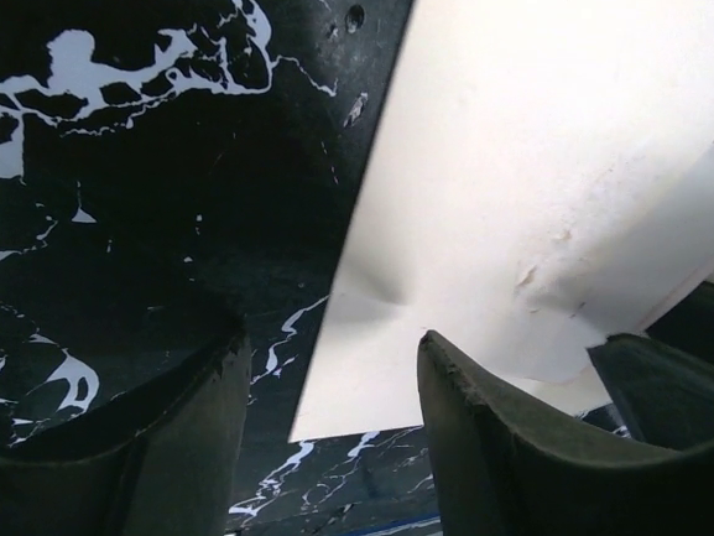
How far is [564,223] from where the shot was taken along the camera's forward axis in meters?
0.15

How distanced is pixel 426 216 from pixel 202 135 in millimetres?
60

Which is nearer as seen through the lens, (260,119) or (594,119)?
(260,119)

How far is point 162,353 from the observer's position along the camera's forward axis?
141 mm

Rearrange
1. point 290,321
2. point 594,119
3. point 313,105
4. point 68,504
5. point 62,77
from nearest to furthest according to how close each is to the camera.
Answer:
point 68,504, point 62,77, point 313,105, point 594,119, point 290,321

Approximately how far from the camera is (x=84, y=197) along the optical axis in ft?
0.32

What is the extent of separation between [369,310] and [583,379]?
0.12 meters

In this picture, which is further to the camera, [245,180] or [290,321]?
[290,321]

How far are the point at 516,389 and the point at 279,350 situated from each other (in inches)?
3.27

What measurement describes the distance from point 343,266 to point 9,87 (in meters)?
0.08

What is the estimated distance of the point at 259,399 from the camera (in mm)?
180

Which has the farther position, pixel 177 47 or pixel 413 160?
pixel 413 160

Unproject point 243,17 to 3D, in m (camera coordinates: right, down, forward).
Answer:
(-0.018, -0.040, 0.084)

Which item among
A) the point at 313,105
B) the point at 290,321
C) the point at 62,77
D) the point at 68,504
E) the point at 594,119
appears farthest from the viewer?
the point at 290,321

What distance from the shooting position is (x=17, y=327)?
0.12 metres

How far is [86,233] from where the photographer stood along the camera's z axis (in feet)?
0.34

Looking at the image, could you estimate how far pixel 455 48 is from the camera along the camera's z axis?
0.10 m

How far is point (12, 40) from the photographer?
0.07 metres

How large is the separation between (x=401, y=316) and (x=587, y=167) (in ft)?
0.22

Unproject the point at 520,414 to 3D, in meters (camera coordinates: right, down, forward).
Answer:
(0.026, 0.023, 0.086)

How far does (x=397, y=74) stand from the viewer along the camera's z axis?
103 millimetres

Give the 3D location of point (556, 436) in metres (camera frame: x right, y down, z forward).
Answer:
(0.028, 0.024, 0.076)

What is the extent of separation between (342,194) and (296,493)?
0.20m
